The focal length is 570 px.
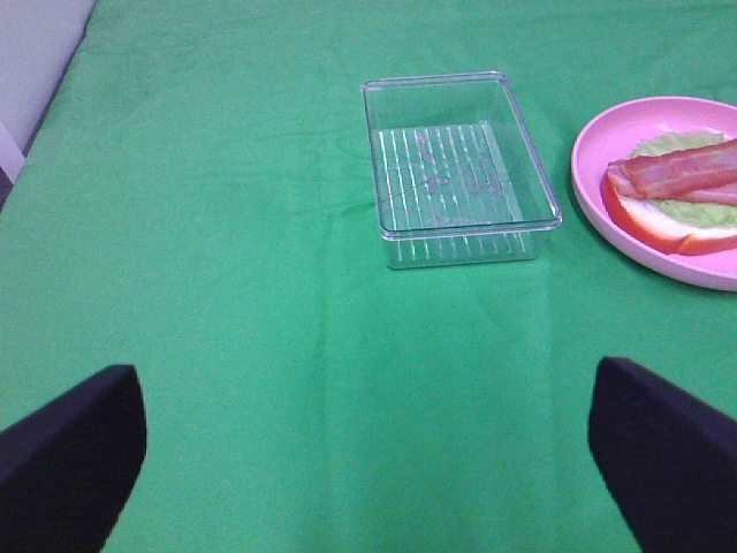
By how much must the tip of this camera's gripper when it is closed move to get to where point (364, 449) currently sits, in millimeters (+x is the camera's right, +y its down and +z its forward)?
(-1, 93, 237)

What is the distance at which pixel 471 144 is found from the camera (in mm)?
537

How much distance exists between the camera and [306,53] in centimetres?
63.9

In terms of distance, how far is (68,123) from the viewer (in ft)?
1.86

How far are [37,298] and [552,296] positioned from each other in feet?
1.27

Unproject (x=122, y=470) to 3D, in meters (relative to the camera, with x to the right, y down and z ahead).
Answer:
(-0.047, 0.042, 0.110)

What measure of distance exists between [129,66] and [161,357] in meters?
0.38

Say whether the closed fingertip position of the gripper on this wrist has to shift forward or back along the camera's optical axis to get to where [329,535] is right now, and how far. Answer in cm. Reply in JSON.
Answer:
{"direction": "forward", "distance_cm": 20.7}

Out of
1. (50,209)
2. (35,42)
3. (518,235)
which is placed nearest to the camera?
(518,235)

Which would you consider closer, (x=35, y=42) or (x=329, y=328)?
(x=329, y=328)

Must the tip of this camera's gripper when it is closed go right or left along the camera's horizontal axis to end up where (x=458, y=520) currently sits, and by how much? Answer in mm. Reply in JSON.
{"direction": "right", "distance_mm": 54}

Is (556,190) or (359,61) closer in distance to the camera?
(556,190)

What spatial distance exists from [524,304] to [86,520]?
14.38 inches

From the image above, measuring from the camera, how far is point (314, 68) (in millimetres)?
621

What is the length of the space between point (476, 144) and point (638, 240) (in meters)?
0.17

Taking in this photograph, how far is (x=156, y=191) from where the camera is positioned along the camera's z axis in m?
0.51

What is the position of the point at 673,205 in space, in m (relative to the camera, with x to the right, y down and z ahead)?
(0.239, -0.035, 0.447)

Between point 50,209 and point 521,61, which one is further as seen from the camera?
point 521,61

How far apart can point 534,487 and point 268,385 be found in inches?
7.07

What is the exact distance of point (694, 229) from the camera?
0.43 m

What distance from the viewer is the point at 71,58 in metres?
0.64

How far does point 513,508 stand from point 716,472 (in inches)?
11.04

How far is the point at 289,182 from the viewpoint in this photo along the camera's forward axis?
1.671 ft

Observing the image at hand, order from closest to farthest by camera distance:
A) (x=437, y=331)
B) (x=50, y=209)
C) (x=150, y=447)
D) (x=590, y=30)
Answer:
(x=150, y=447), (x=437, y=331), (x=50, y=209), (x=590, y=30)

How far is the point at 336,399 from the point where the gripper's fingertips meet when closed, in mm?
267

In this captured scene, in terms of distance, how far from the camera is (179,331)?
41.4 centimetres

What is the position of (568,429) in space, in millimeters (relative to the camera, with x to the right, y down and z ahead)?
(128, 113, 364)
